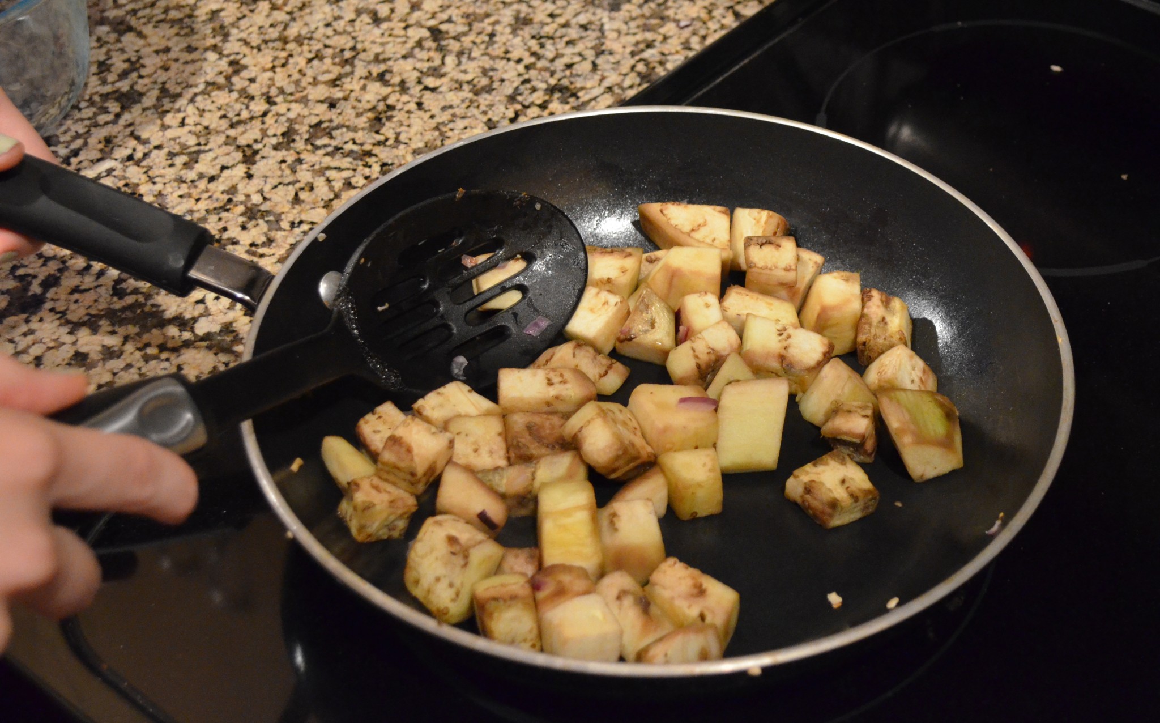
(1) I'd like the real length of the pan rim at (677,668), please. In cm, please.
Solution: 24.7
